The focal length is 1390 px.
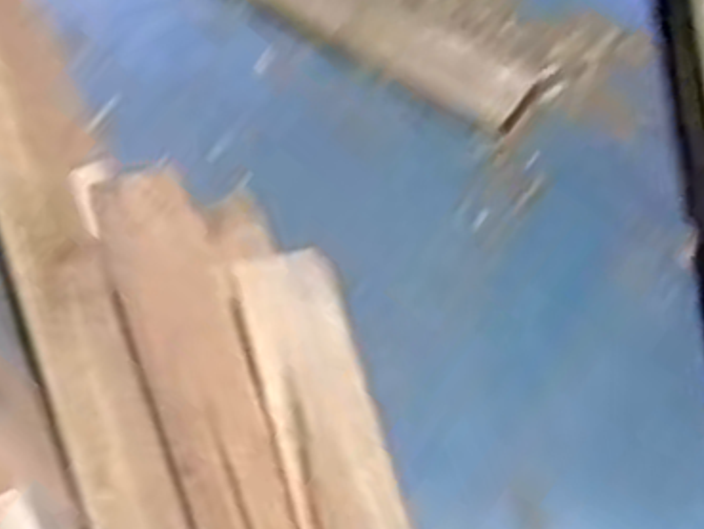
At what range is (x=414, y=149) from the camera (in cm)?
77.2

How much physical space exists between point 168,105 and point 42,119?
8.7 cm

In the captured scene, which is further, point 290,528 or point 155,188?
point 155,188

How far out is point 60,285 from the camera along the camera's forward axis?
0.634 meters

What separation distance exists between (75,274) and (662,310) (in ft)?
1.029

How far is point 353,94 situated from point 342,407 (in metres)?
0.285

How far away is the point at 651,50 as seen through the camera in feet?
2.748

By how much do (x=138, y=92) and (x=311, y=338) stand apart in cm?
26.9

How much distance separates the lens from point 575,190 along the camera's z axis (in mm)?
773

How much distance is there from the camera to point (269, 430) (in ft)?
1.804

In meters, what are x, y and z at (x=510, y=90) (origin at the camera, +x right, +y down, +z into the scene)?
(0.088, -0.097, 0.771)

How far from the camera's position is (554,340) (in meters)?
0.732

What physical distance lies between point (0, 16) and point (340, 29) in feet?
0.633

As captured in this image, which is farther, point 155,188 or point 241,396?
point 155,188

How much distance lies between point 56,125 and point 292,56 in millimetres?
151

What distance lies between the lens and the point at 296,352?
565 millimetres

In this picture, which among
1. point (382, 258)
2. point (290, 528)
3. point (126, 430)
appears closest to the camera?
point (290, 528)

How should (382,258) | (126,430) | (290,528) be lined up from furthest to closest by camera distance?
1. (382,258)
2. (126,430)
3. (290,528)

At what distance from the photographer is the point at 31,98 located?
0.728 meters

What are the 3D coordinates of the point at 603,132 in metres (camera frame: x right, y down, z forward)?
(0.146, -0.076, 0.799)

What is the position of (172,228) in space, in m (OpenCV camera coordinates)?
(-0.080, -0.016, 0.616)

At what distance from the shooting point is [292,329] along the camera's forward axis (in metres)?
0.571

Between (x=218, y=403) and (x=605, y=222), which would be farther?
(x=605, y=222)
